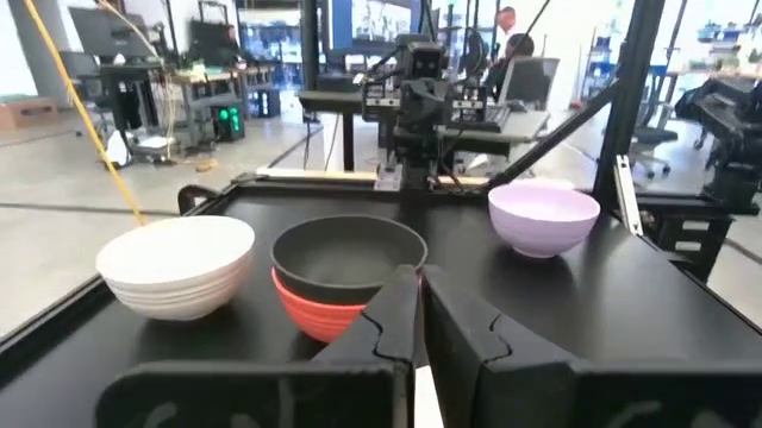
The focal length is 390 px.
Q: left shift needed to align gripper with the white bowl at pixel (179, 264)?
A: Yep
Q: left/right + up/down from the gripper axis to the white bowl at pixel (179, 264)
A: Left: 256 mm / down: 153 mm
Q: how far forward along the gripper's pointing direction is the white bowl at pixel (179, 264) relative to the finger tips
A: Roughly 313 mm
